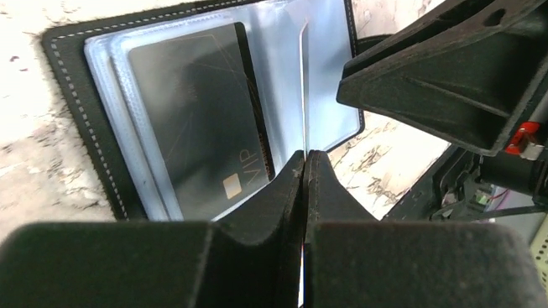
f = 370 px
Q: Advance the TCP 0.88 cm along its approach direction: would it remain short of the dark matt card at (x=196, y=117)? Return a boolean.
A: true
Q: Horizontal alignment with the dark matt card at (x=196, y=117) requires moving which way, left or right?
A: left
